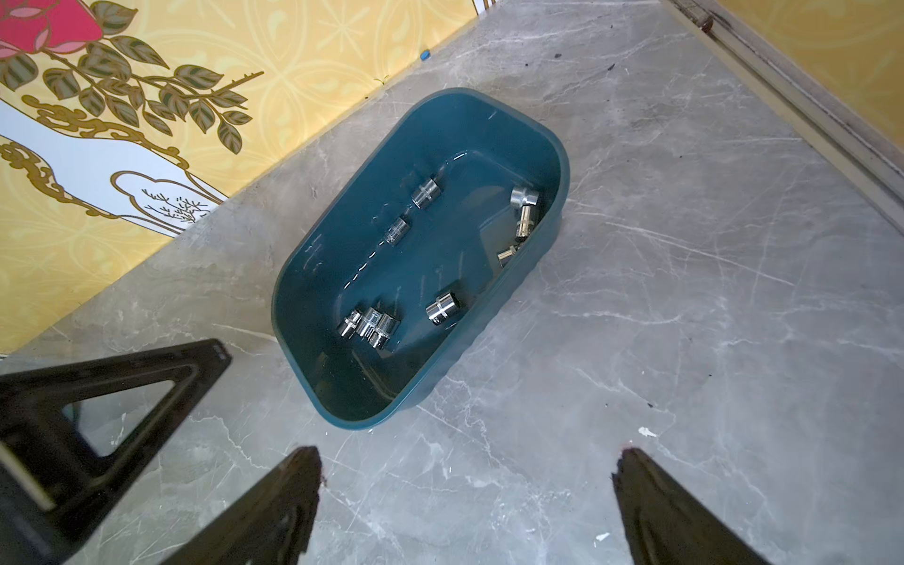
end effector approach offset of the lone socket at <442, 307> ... 17.8cm.
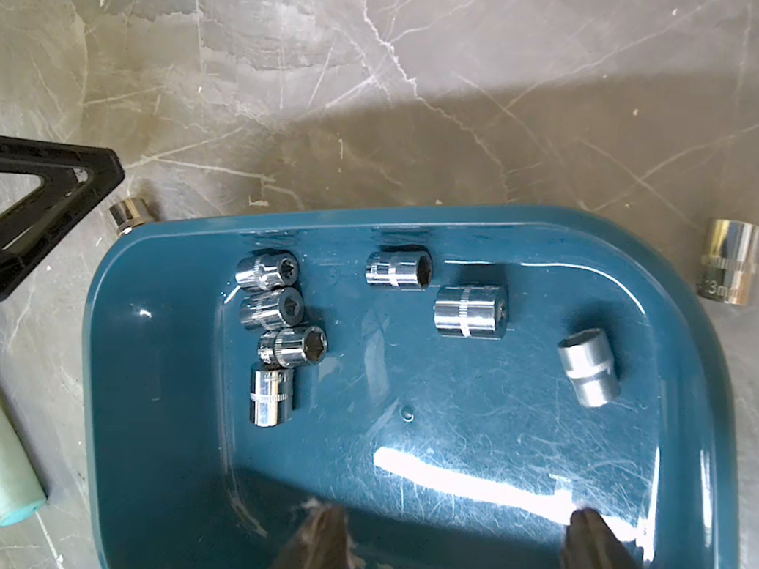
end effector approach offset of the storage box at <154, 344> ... 12.6cm.
